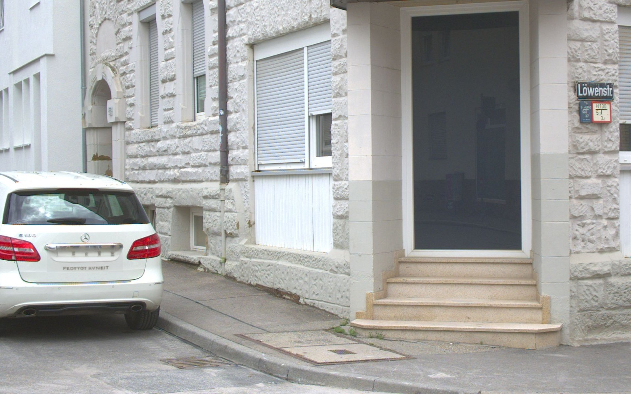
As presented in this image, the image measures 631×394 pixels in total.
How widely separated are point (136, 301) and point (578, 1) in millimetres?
4839

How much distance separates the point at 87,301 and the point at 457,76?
4093 mm

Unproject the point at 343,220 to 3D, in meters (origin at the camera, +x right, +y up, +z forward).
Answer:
(0.31, -0.27, 11.44)

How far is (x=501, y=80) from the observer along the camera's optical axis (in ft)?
35.3

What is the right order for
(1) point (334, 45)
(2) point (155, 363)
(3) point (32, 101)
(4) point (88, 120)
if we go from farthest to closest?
(3) point (32, 101), (4) point (88, 120), (1) point (334, 45), (2) point (155, 363)

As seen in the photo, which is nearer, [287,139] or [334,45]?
[334,45]

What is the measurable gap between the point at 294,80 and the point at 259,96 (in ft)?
2.79

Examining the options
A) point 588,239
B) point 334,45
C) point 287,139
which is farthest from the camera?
point 287,139

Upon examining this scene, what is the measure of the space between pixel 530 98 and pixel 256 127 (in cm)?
412

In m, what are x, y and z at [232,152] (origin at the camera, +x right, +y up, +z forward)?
(-1.02, 0.50, 14.20)

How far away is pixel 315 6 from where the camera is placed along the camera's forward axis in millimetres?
11937

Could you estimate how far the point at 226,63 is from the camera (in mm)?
14547

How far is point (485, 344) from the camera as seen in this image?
9.86 metres

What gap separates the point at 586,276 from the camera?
1023 centimetres

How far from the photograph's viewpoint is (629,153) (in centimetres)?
1060

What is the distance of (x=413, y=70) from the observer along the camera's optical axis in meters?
11.0

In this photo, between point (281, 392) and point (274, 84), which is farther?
point (274, 84)

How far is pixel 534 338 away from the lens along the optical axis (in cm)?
972

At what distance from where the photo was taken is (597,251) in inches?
411

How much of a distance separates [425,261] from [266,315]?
1.79 meters

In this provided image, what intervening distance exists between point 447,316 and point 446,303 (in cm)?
30

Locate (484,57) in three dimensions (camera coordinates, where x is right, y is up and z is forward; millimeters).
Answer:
(1645, 1294, 10813)

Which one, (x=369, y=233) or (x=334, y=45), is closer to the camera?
(x=369, y=233)
